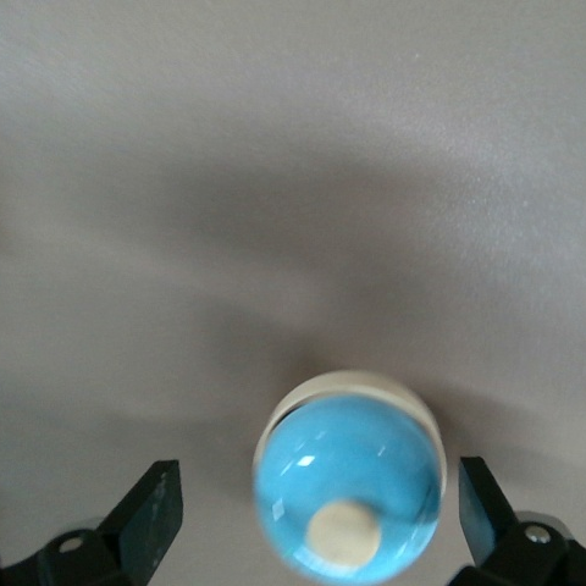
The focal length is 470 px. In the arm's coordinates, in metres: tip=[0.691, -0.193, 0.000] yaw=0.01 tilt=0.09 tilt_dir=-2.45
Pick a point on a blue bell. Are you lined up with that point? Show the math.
Blue bell: at (350, 490)
Spot straight below the gripper: (319, 466)
Gap right in the image ≈ 0.013 m
Gap up in the image ≈ 0.014 m, ignoring height (the point only appears below the landing spot because of the viewpoint)
Image right, in the arm's axes = (cos(yaw), sin(yaw)) = (cos(0.01), sin(0.01)) = (1.000, 0.010)
Image up, in the arm's axes = (-sin(yaw), cos(yaw)) = (-0.010, 1.000)
Move = gap right × image right + gap up × image up = 0.013 × (1.000, 0.010) + 0.014 × (-0.010, 1.000) = (0.013, 0.014) m
Target = tip + move = (0.691, -0.193) + (0.013, 0.014) = (0.704, -0.179) m
Length of the move = √(0.013² + 0.014²) = 0.019 m
Lined up (within 0.02 m)? 0.019 < 0.02, so yes
